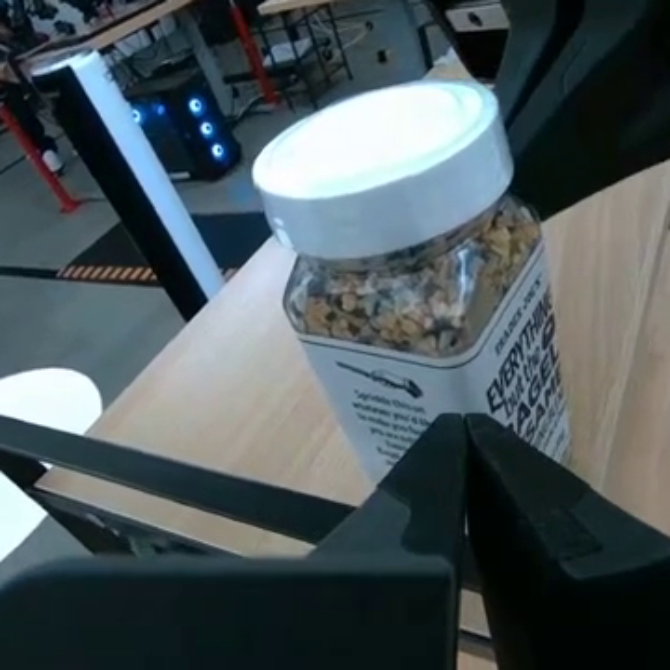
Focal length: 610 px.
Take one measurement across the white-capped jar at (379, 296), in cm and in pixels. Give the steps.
True size ~ 5.5 cm
Edges: (289, 318), (544, 258)
Apparent size = sqrt((544 - 289)**2 + (318 - 258)**2) = 262 px
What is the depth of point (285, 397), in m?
0.22
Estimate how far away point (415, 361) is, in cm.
11.6
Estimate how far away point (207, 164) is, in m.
3.31
